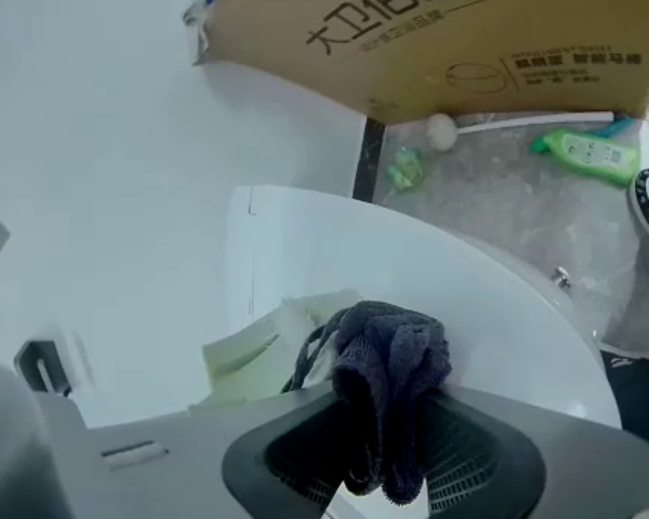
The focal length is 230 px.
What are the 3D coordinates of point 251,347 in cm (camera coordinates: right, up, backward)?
(-5.3, -6.1, -15.9)

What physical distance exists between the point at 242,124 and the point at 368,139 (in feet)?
1.388

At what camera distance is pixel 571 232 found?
11.73 inches

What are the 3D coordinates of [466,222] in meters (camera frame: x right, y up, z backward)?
(0.364, 0.102, -0.518)

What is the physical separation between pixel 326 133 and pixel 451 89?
0.392 meters

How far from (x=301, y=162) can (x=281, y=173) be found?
69 mm

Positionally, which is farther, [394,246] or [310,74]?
[310,74]

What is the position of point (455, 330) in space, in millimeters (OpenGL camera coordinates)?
(72, -40, -110)

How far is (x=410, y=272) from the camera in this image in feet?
0.445

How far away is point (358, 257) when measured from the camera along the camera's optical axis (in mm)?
177

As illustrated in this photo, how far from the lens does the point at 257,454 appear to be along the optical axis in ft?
0.163

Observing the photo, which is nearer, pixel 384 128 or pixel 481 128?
pixel 481 128

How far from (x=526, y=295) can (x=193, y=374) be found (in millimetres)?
864

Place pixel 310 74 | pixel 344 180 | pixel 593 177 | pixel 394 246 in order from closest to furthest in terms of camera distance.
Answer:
pixel 394 246, pixel 593 177, pixel 310 74, pixel 344 180

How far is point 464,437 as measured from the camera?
0.054 metres

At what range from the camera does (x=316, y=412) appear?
7.1cm

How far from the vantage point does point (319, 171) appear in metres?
0.716

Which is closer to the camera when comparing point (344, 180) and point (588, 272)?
point (588, 272)

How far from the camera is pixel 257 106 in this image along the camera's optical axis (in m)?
0.575

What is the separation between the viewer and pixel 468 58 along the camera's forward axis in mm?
290

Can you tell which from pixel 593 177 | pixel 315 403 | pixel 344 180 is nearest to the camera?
pixel 315 403

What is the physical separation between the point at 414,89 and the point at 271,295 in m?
0.570

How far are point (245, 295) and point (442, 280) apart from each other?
1.310 ft
